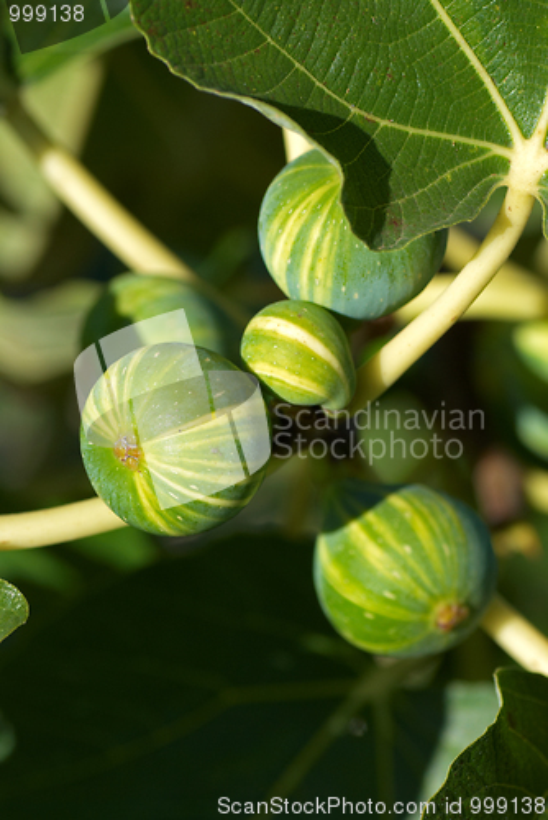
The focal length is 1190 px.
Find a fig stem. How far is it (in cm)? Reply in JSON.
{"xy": [445, 304], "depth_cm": 22.4}
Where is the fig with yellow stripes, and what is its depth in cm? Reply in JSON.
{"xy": [174, 438], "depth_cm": 20.8}
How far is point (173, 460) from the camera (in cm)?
20.9
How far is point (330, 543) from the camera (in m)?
0.26
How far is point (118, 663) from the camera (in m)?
0.30
